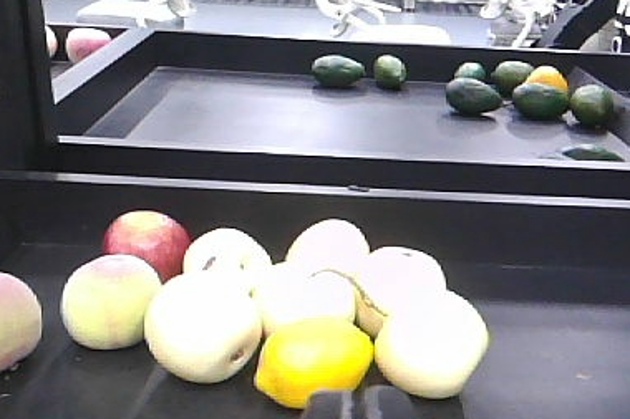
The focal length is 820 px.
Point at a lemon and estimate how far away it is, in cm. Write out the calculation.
Pixel: (320, 353)
Endpoints: (254, 381), (367, 338)
Size in the image = √((367 − 254)² + (381 − 338)²) = 121 px
Actual size ≈ 8.8 cm
Depth = focal length × actual size / size in the image = 820 × 8.8 / 121 = 59.6 cm
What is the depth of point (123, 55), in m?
1.33
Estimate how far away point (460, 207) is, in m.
0.82
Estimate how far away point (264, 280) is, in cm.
65.2
